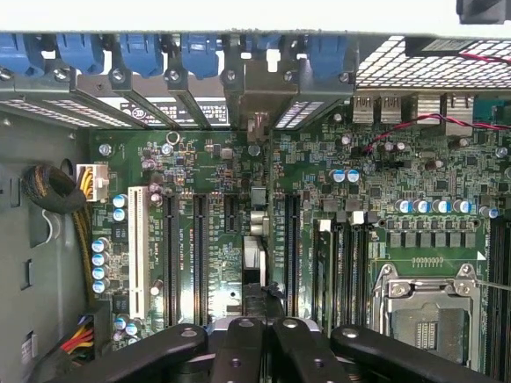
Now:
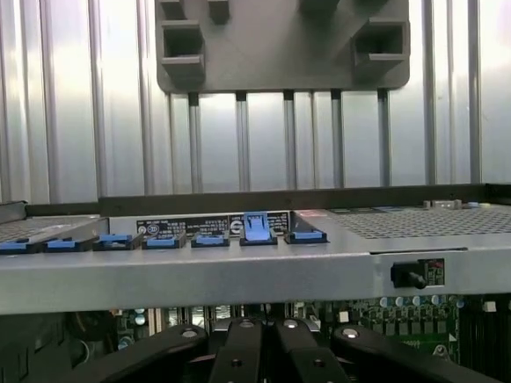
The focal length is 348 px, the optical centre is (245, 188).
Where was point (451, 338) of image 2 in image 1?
[480, 257]
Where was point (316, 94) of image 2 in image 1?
out of view
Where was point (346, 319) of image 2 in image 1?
[360, 220]
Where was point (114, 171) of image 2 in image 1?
hidden
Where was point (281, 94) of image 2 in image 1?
out of view
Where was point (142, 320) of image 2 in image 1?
[121, 216]
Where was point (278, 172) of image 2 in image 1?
hidden
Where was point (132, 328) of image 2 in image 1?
[109, 226]
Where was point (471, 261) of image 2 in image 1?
out of view
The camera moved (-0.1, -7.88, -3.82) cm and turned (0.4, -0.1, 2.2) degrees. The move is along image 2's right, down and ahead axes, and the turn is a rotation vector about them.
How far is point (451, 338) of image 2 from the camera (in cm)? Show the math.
Match in image 1: (480, 257)
Lens distortion: small
Corrected for the turn = (480, 257) rotated by (-0.4, 0.1, -2.2) degrees = (484, 250)
Parallax in y = 250 - 338 = -88 px
Pixels from centre = 250 - 188 = 62 px
Depth = (focal length · move down - pixels from centre · move ahead) / parallax = (348 · (-7.88) - 62 · (-3.82)) / (-88) = (-2742.24 - (-236.84)) / (-88) = -2505.4 / (-88) = 28.5 cm
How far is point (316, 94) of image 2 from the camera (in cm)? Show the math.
Match in image 1: out of view, so can't triangulate
Depth ≈ 28.9 cm
